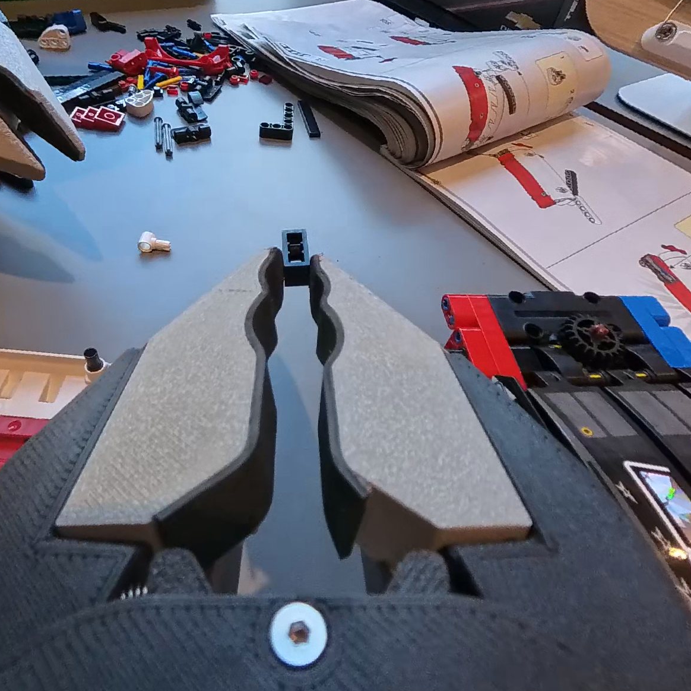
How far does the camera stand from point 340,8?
0.484m

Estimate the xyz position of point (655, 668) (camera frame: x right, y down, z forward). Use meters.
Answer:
(0.032, 0.034, 0.058)

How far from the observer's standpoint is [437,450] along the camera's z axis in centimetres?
7.9

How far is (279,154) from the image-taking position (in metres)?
0.309

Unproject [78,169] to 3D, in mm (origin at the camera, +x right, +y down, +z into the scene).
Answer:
(-164, -108, 264)

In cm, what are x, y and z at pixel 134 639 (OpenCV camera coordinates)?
(-2.2, 3.0, 5.0)

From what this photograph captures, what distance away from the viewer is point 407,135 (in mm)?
302

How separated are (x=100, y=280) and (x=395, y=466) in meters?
0.200

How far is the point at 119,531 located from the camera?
2.48 inches

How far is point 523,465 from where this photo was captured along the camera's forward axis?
0.078 meters

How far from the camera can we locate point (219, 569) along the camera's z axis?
0.522ft

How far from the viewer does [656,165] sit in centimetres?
36.7

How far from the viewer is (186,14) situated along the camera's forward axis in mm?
425
